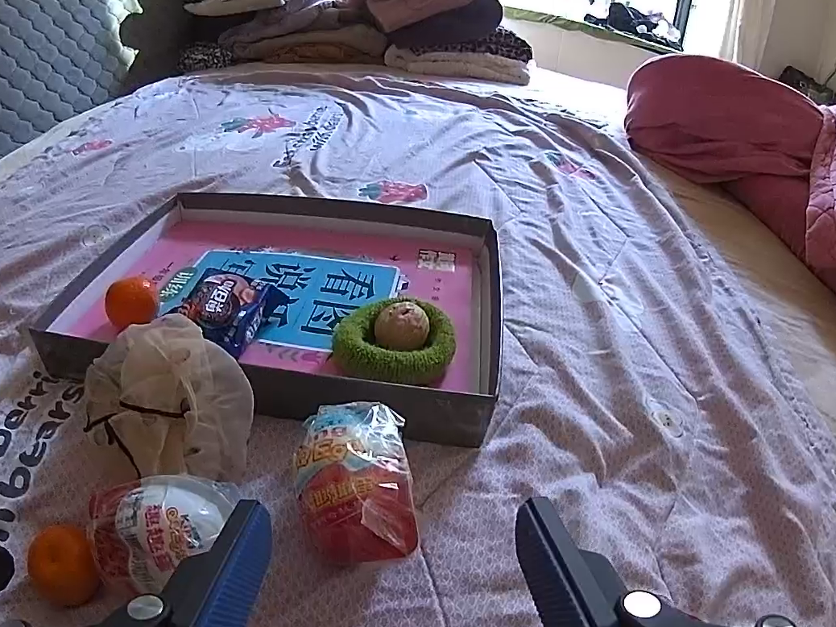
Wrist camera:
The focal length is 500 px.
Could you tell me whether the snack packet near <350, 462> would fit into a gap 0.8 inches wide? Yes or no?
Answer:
no
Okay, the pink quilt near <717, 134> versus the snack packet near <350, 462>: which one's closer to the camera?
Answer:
the snack packet
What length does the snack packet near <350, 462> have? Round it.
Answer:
3 inches
